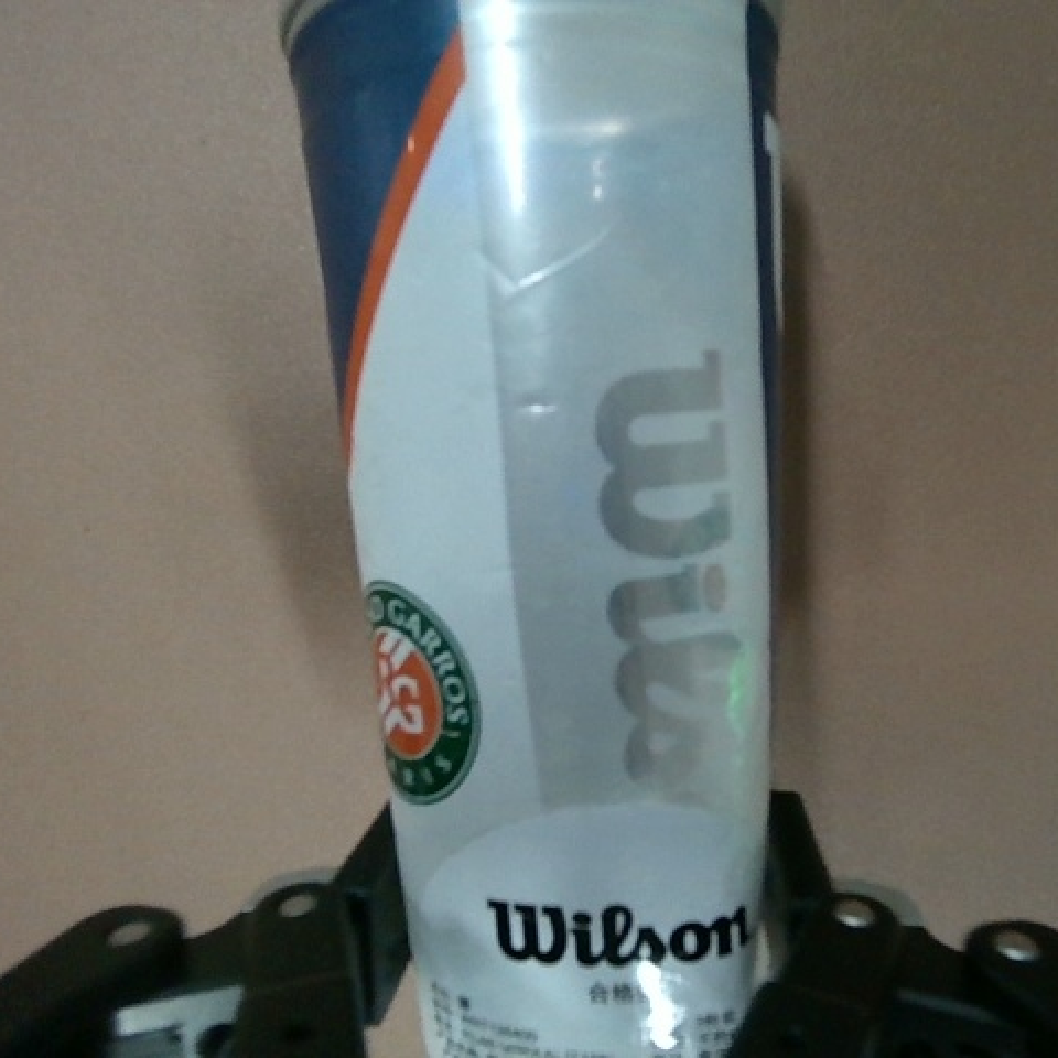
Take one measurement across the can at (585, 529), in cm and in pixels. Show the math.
Actual span ~ 5.5 cm
Edge pixels: (355, 529), (768, 529)
Apparent span = 768 - 355 = 413 px
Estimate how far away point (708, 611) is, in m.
0.108
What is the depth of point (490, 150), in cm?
9.8
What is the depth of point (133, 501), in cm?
17.8
